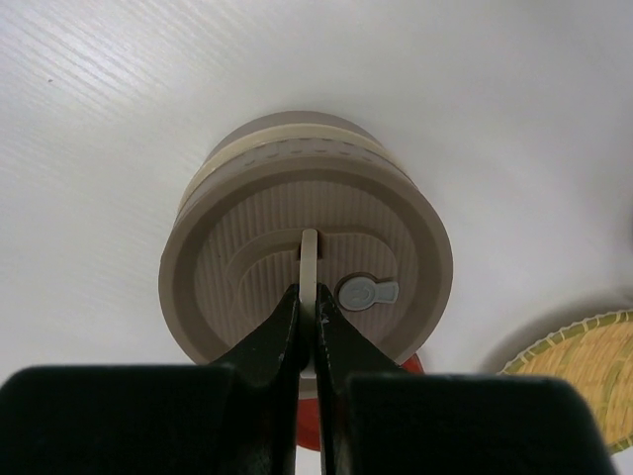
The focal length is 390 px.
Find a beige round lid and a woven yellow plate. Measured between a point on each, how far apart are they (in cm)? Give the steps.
Beige round lid: pixel (293, 172), depth ≈ 13.1 cm
Woven yellow plate: pixel (587, 353), depth ≈ 28.5 cm
Offset in the image plane ≈ 23.5 cm
Depth offset = 28.5 - 13.1 = 15.4 cm
Total distance = sqrt(offset in the image plane^2 + depth offset^2) = sqrt(23.5^2 + 15.4^2) = 28.1 cm
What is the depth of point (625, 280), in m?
0.26
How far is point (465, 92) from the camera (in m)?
0.19
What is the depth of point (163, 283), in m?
0.14
